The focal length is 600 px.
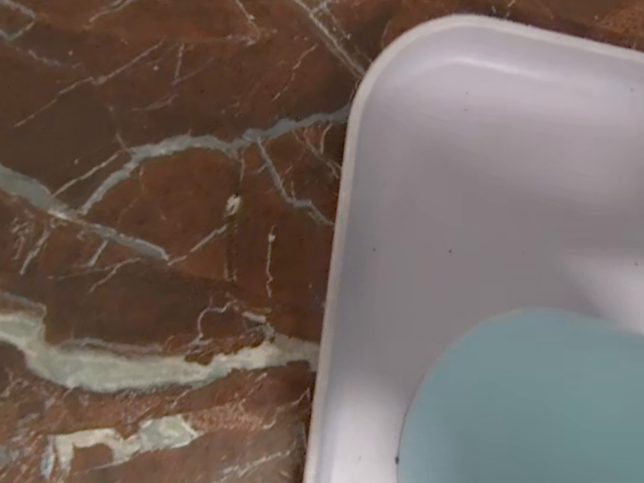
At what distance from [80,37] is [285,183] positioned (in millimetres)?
62

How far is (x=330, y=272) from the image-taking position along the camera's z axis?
152 mm

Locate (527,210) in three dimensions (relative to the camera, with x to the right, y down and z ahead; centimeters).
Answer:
(6.1, -0.8, 17.0)

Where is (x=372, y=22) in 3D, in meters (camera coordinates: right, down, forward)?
(0.015, -0.058, 0.168)

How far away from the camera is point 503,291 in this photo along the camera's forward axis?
0.17 metres

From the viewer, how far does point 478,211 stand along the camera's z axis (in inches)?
6.61

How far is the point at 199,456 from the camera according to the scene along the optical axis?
16.4cm

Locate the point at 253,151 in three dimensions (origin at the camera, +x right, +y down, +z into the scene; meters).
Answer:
(-0.017, -0.023, 0.165)

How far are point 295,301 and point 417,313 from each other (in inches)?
1.32

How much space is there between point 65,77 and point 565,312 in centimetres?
14.8

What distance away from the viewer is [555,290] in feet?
0.56

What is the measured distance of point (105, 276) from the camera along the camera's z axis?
0.530 ft

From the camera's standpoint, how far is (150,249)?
16.2 cm

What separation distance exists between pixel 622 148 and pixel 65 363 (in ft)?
0.54

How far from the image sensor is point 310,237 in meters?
0.17

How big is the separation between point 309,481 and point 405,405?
0.03m

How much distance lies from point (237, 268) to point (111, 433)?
1.95 inches

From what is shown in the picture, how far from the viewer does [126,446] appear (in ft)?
0.53
